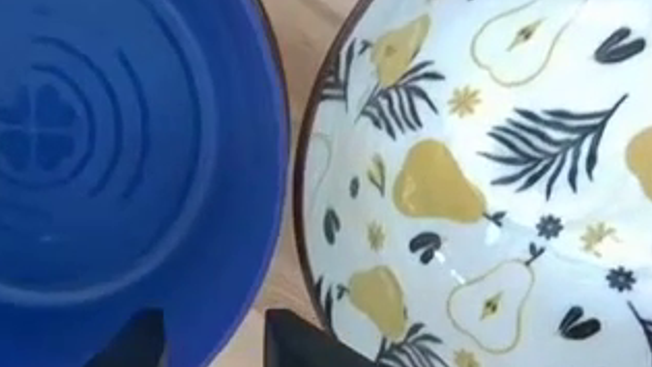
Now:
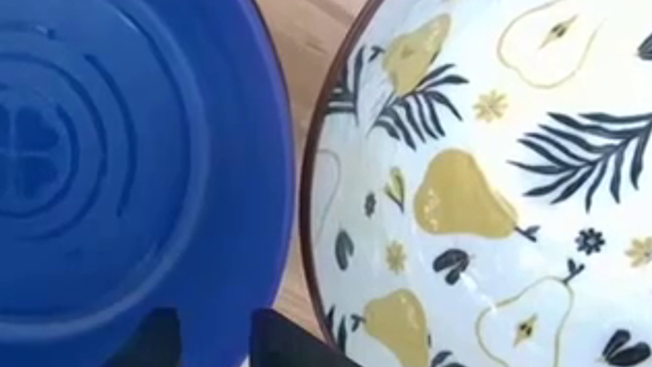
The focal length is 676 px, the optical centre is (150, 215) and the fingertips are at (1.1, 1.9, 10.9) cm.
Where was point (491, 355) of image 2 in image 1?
[460, 328]
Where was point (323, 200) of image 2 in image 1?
[315, 179]
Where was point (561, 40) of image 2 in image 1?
[528, 43]
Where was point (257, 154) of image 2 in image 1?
[257, 137]
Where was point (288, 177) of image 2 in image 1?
[282, 160]
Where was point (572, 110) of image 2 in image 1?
[536, 107]
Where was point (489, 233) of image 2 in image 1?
[460, 217]
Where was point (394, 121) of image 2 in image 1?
[377, 112]
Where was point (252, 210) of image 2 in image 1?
[251, 187]
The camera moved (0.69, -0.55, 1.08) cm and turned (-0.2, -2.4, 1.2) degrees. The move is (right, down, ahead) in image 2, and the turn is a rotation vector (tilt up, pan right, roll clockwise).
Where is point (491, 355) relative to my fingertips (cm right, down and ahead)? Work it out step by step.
Match in image 1: (460, 328)
Lens distortion: small
With the camera's turn undone = (460, 328) rotated by (0.2, 2.4, -1.2) degrees = (497, 321)
Disparity in y = 321 - 355 = -34 px
Pixels from centre = 321 - 215 = 106 px
Depth = (focal length × move down - pixels from centre × move ahead) / disparity = (676 × (-0.55) - 106 × 1.08) / (-34) = (-371.8 - 114.48) / (-34) = -486.28 / (-34) = 14.3 cm
Right of the camera = (x - centre x) × depth / focal length = (491 - 150) × 14.3 / 676 = 7.2 cm
Down from the camera = (y - centre y) × depth / focal length = (355 - 215) × 14.3 / 676 = 3.0 cm
From the fingertips = (right, down, depth) - fingertips = (7.2, 3.0, 14.3) - (1.1, 1.9, 10.9) = (6.1, 1.1, 3.4) cm
Between the fingers? no
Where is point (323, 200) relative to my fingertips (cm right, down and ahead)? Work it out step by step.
Match in image 1: (315, 179)
Lens distortion: small
With the camera's turn undone = (315, 179) rotated by (0.2, 2.4, -1.2) degrees = (345, 172)
Disparity in y = 172 - 200 = -28 px
Pixels from centre = 172 - 215 = -43 px
Depth = (focal length × move down - pixels from centre × move ahead) / disparity = (676 × (-0.55) - (-43) × 1.08) / (-28) = (-371.8 - (-46.44)) / (-28) = -325.36 / (-28) = 11.6 cm
Right of the camera = (x - centre x) × depth / focal length = (323 - 150) × 11.6 / 676 = 3.0 cm
Down from the camera = (y - centre y) × depth / focal length = (200 - 215) × 11.6 / 676 = -0.3 cm
From the fingertips = (right, down, depth) - fingertips = (3.0, -0.3, 11.6) - (1.1, 1.9, 10.9) = (1.9, -2.2, 0.7) cm
Between the fingers? maybe
